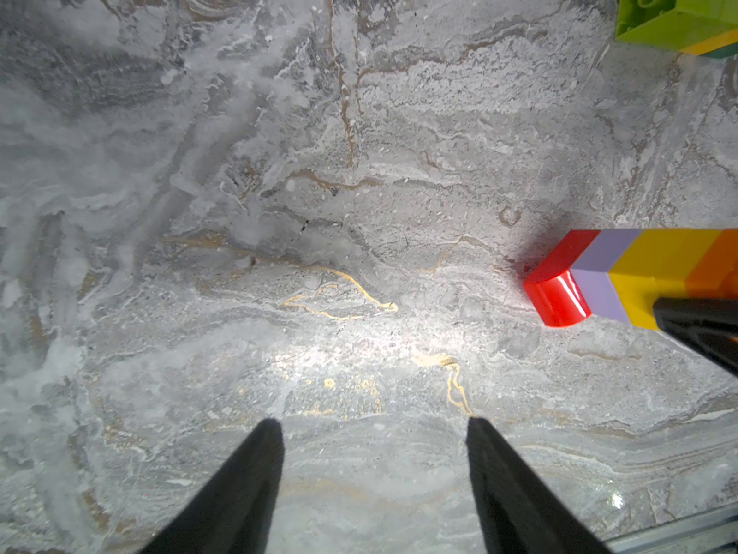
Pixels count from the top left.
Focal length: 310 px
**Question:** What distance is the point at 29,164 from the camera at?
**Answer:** It's about 127 mm away.

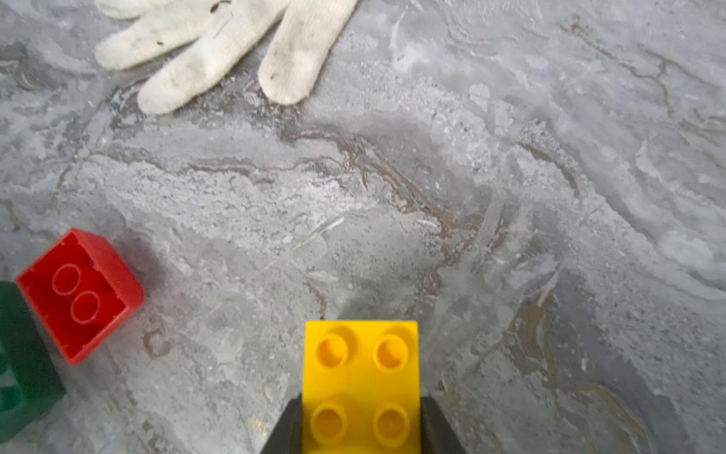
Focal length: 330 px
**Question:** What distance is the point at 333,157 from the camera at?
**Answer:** It's about 166 mm away.

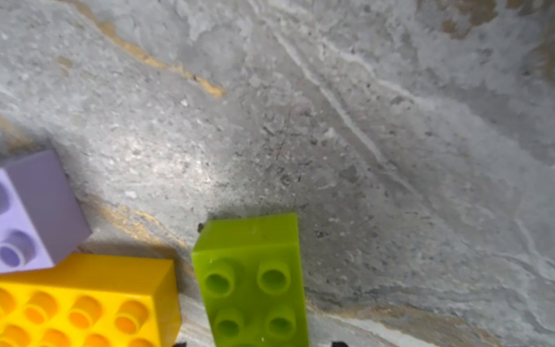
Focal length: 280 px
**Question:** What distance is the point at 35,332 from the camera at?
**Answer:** It's about 94 mm away.

